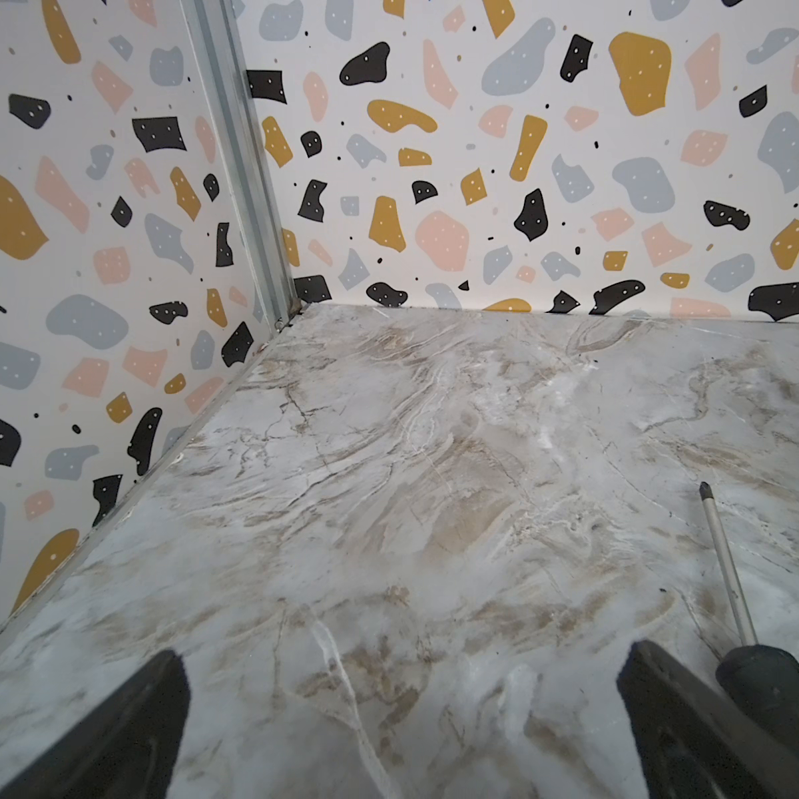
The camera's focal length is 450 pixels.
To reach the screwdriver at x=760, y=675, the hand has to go right.
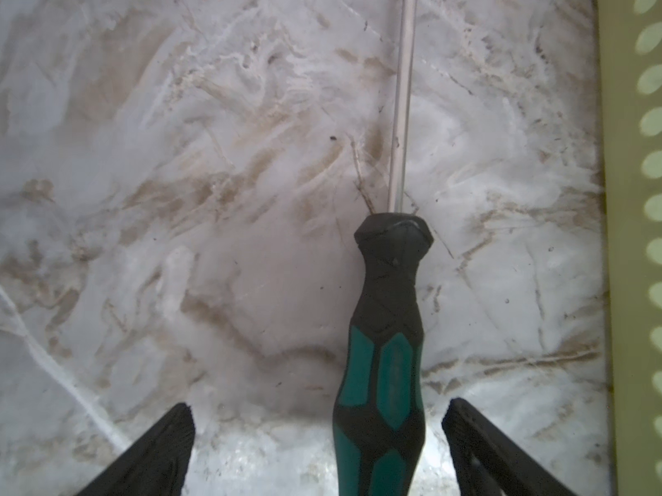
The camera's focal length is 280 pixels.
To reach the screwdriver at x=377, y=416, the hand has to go right.
